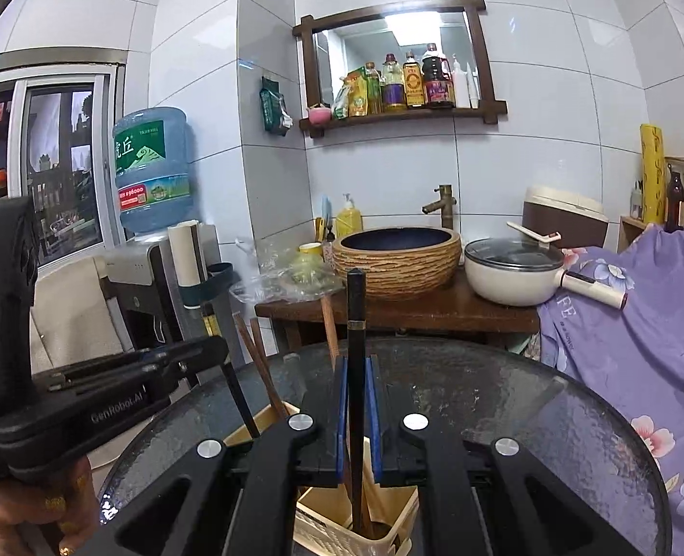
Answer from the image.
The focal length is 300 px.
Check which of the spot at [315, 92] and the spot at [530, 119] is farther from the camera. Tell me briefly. The farther one is the spot at [315, 92].
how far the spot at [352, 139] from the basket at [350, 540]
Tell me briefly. The distance is about 1165 mm.
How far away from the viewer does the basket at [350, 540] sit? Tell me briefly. I'd say 125 mm.
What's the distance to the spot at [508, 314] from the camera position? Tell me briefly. Around 641 mm.
